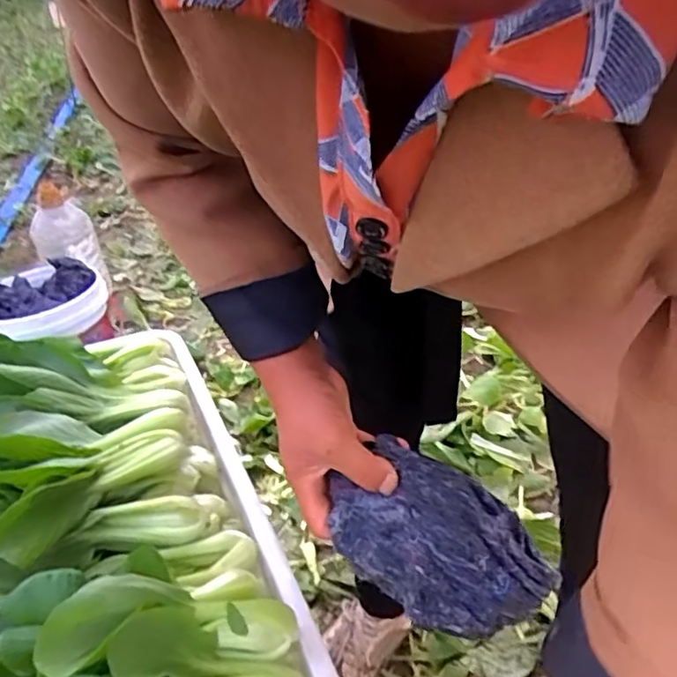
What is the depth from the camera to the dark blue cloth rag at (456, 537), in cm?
41.6
